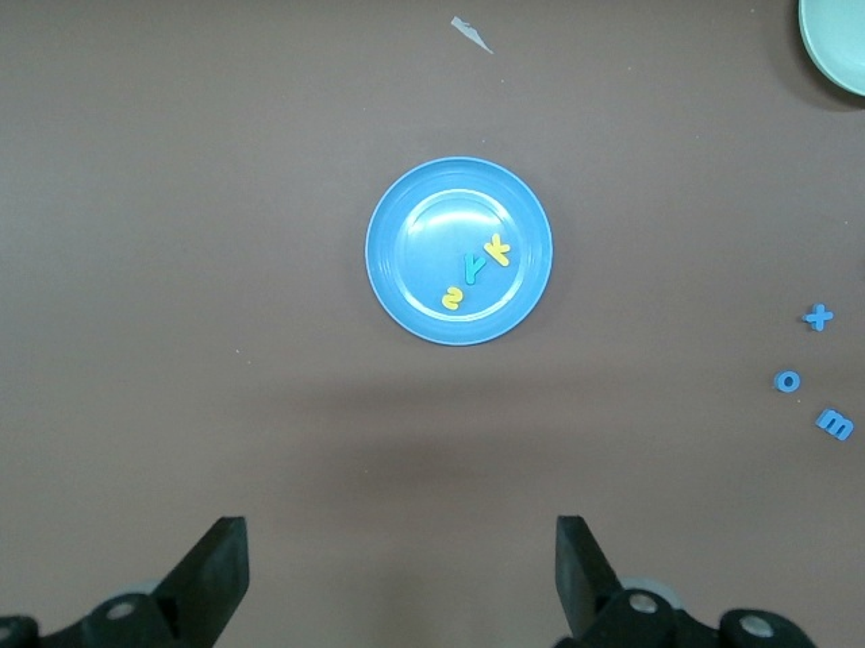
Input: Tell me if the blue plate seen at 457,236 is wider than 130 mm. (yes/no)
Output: yes
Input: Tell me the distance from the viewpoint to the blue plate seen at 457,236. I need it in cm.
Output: 56.6 cm
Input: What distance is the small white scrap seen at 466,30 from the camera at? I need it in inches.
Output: 21.5 in
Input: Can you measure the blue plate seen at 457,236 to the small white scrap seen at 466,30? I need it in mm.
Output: 215 mm
